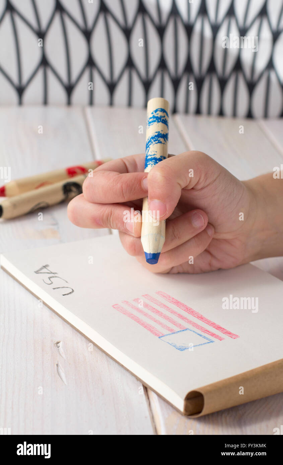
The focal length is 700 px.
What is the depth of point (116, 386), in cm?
38.7
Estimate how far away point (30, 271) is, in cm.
46.9
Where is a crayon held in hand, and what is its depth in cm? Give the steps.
Location: (151, 159)
Edge pixels: (150, 263), (158, 97)
Size in pixels = √((158 - 150)² + (263 - 97)²) = 166 px
Physical size ≈ 11.0 cm
Depth = focal length · physical size / size in pixels = 700 · 11.0 / 166 = 46.4 cm
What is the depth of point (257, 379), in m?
0.374
